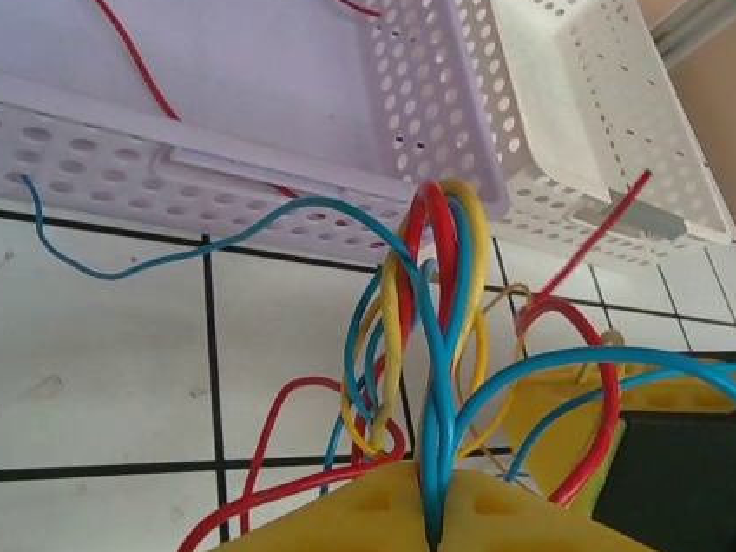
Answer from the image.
Question: For this image, determine the depth of the spot at pixel column 271, row 368. (in cm)
Answer: 31.1 centimeters

Question: At what distance from the camera does the spot at pixel column 393, row 144 appear? (in cm)
Answer: 40.2 centimeters

Question: Is the spot at pixel column 598, row 405 nearer to the camera than the spot at pixel column 549, row 110, or the other way round?
Answer: The spot at pixel column 598, row 405

Question: From the camera's point of view, is the spot at pixel column 384, row 124 or the spot at pixel column 85, row 92 farther away?
Answer: The spot at pixel column 384, row 124

Question: If you measured straight from the spot at pixel column 384, row 124 to the spot at pixel column 85, row 92 with a ruler, what would you get? (in cm)
Answer: 16.8 centimeters

Question: The spot at pixel column 328, row 339 — depth? (in cm)
Answer: 33.7 centimeters

Question: Measure the straight-line distance from the spot at pixel column 271, row 368 to the spot at pixel column 598, row 405. (in cm)
Answer: 17.0 centimeters

